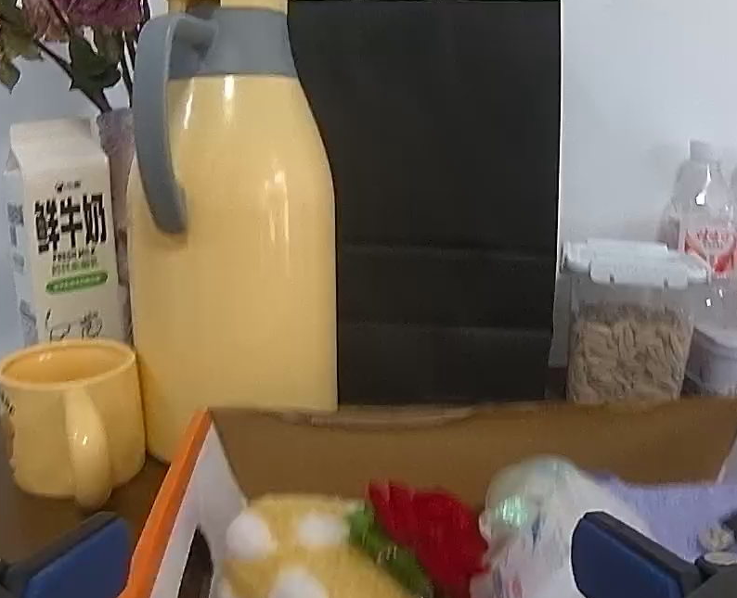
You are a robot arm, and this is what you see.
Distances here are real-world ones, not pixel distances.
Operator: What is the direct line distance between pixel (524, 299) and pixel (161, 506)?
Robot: 0.358 m
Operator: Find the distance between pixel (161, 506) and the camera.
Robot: 0.250 m
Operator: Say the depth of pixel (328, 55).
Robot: 0.522 m
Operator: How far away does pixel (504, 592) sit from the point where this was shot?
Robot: 0.222 m
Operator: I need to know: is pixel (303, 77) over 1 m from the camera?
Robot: no
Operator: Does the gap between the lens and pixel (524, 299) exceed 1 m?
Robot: no
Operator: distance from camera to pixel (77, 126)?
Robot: 0.510 m
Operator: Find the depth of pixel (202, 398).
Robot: 0.417 m
